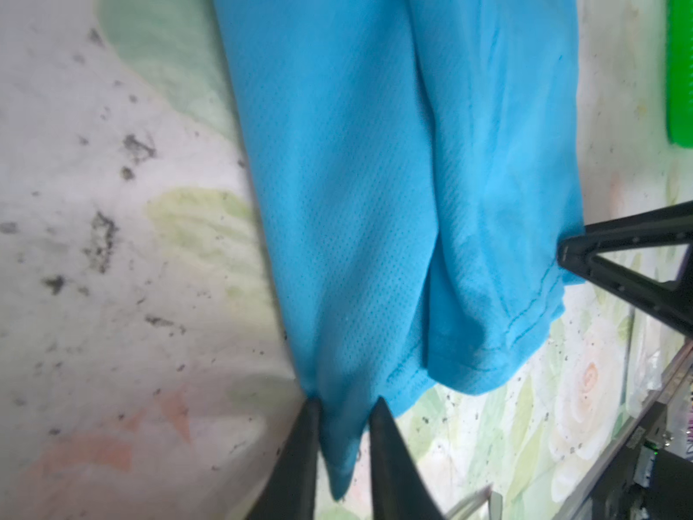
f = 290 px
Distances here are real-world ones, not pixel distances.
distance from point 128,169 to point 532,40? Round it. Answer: 0.16 m
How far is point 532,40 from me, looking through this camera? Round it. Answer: 0.12 m
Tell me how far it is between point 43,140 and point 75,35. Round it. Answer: 0.02 m
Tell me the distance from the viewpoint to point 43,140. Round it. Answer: 0.06 m
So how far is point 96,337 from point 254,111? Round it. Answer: 0.06 m
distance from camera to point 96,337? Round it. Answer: 0.07 m
